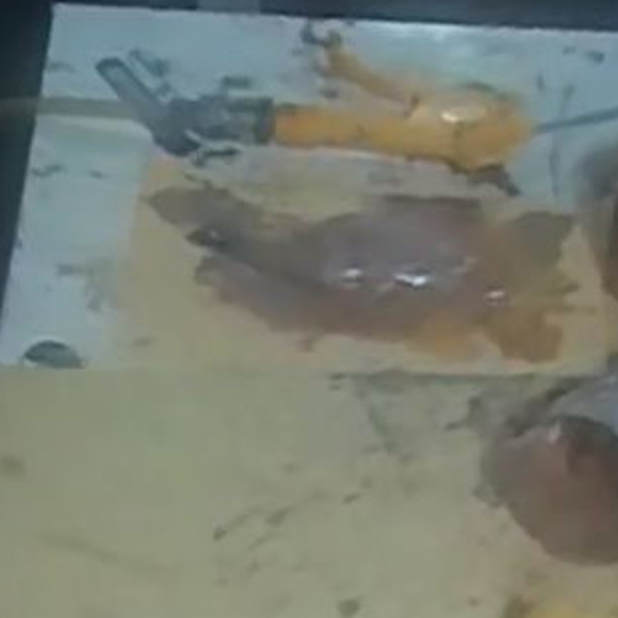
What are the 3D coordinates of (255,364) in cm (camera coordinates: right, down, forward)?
(-2.4, 2.5, 66.6)

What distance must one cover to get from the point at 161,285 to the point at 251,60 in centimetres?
15.5

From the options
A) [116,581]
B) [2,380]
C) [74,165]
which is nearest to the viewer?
[116,581]

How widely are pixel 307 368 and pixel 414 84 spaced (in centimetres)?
20.1

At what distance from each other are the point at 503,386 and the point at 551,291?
74 mm

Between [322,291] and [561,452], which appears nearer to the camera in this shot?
[561,452]

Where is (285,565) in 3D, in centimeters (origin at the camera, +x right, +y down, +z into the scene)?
(-0.9, 10.1, 59.4)

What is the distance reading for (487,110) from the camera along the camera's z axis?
757 mm

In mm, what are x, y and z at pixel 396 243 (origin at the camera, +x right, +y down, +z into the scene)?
(42, -31, 714)

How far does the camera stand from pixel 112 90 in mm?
796

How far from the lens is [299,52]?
792 millimetres

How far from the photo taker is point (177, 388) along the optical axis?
0.66 m

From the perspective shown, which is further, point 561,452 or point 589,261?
point 589,261

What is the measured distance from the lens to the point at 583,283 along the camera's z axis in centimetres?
70.3

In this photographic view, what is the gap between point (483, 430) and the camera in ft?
2.07

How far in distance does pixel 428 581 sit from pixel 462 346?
13.1 cm

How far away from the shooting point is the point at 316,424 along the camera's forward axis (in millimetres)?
634

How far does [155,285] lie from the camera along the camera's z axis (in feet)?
2.31

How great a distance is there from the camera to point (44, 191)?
72.9 cm

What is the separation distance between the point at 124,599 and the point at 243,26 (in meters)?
0.36

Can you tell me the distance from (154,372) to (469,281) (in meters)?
0.15

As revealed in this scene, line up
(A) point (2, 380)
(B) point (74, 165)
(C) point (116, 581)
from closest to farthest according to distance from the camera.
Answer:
(C) point (116, 581), (A) point (2, 380), (B) point (74, 165)
